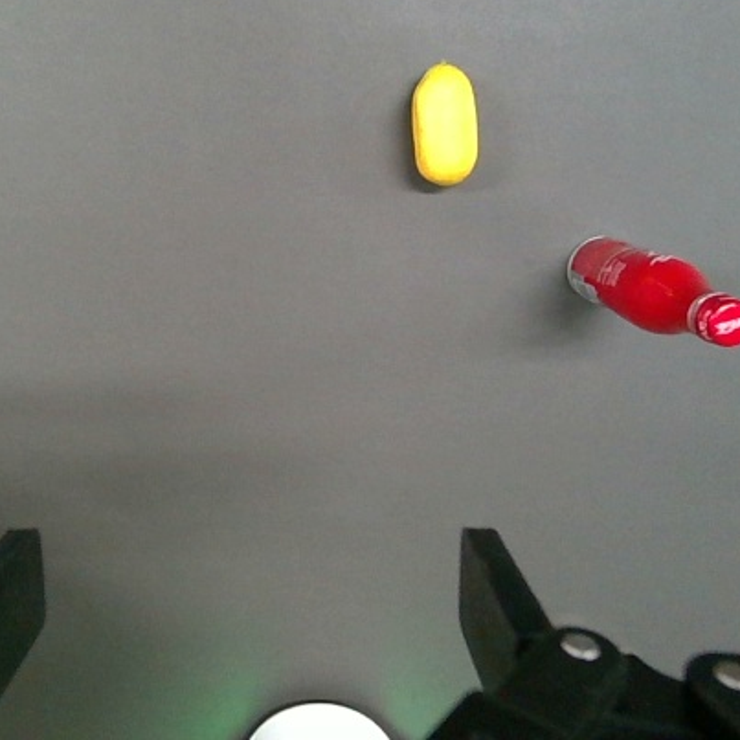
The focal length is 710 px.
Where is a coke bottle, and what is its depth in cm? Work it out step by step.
Location: (656, 291)
Edges: (650, 329), (674, 257)
Span in the image = √((674 - 650)² + (329 - 257)²) = 76 px
Physical span ≈ 4.9 cm
Depth = focal length · physical span / span in the image = 710 · 4.9 / 76 = 45.8 cm
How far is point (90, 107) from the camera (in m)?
0.548
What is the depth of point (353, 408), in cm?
59.6
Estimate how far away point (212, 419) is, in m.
0.598
